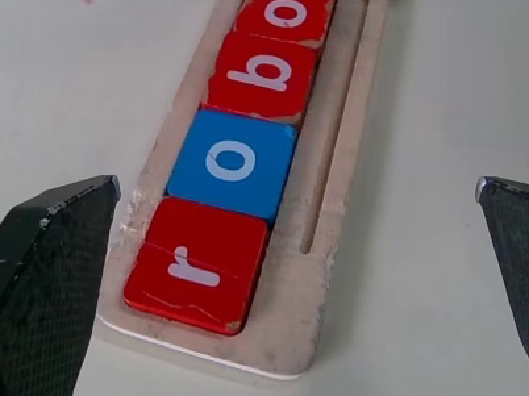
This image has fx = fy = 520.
Depth-wise, the long pale wooden grooved tray or the blue letter block at pixel (233,161): which comes first? The long pale wooden grooved tray
Please work out how wide the blue letter block at pixel (233,161) is. Measure in centimetres. Around 3.1cm
